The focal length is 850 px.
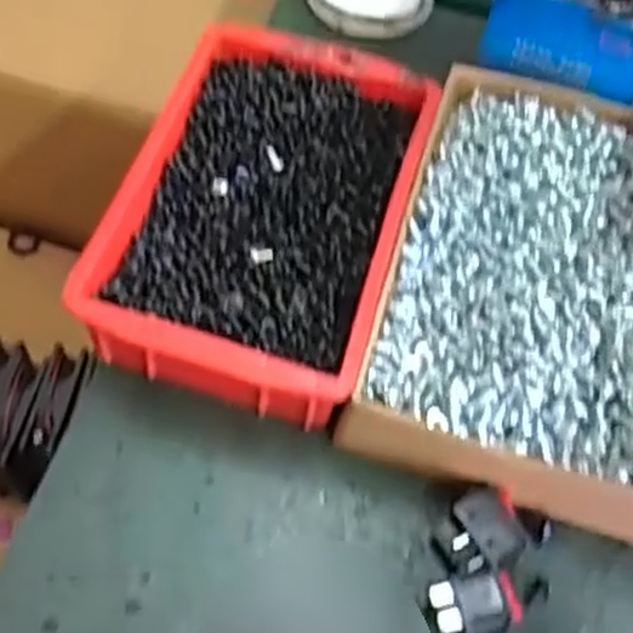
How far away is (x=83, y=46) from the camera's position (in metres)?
0.70

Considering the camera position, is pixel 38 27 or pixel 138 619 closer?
pixel 138 619

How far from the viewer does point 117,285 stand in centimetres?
39.3

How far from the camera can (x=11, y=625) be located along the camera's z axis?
1.167ft

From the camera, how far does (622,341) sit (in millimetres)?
391

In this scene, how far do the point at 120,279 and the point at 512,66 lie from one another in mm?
247

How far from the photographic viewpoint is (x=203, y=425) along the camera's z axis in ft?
1.33

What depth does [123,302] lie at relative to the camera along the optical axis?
387 mm

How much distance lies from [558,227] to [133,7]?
0.45 metres

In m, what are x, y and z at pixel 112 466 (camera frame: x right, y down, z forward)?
(-0.094, 0.069, 0.394)

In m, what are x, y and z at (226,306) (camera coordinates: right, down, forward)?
(-0.042, -0.005, 0.394)

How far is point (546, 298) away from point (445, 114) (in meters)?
0.12

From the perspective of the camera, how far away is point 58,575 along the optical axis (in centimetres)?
36.9

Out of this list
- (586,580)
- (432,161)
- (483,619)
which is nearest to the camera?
(483,619)

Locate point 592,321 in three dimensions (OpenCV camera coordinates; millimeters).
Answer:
(127, 2, 396)

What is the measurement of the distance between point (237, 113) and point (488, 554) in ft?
0.82

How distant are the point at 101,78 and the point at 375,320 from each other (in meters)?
0.43

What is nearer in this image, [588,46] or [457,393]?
[457,393]

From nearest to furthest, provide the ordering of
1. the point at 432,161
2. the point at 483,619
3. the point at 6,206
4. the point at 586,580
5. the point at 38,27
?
1. the point at 483,619
2. the point at 586,580
3. the point at 432,161
4. the point at 38,27
5. the point at 6,206

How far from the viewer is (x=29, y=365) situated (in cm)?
65.9

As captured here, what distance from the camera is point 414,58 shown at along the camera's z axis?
0.58 metres

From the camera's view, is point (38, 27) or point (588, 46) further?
point (38, 27)

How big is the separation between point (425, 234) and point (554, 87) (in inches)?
5.14
